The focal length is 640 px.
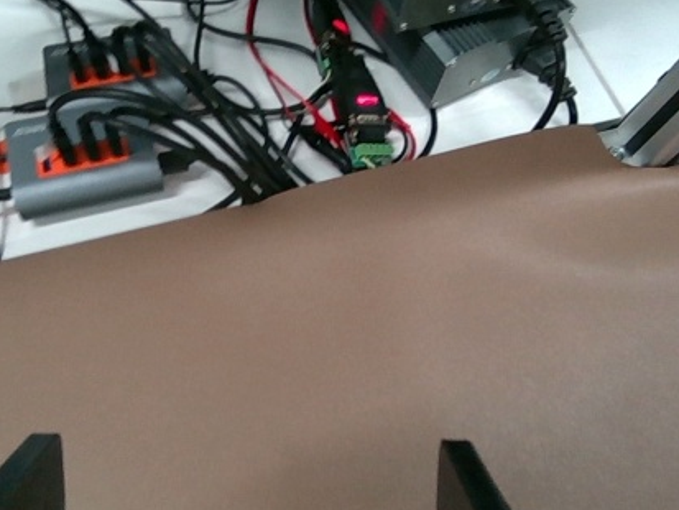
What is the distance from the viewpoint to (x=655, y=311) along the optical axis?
16.97 inches

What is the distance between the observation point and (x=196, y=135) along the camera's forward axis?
0.44m

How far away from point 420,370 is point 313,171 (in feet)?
0.52

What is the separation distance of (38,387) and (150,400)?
65 mm

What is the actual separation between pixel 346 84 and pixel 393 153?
61mm

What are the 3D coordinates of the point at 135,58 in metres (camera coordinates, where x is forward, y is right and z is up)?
(0.439, -0.145, 0.140)

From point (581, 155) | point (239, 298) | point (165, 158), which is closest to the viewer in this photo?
point (239, 298)

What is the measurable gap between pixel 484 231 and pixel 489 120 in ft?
0.35

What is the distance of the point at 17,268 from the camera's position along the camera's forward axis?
15.18 inches

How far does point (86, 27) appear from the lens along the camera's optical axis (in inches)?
17.71

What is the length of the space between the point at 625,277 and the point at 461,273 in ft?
0.36

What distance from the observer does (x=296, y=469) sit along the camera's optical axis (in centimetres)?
36.1

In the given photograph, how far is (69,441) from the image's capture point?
350 millimetres

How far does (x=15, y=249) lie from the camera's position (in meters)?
0.40

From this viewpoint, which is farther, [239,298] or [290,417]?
[239,298]

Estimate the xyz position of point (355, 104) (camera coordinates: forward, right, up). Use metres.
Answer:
(0.446, 0.011, 0.106)

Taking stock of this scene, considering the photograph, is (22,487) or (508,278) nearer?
(22,487)

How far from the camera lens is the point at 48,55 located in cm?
43.6

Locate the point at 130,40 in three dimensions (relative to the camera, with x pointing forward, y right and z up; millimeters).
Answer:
(442, -150, 154)

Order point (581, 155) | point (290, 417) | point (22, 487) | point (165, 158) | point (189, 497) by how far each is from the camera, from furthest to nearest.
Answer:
1. point (581, 155)
2. point (165, 158)
3. point (290, 417)
4. point (189, 497)
5. point (22, 487)

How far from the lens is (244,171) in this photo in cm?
42.2

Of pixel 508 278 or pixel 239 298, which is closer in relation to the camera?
pixel 239 298

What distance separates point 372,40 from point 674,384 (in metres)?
0.33
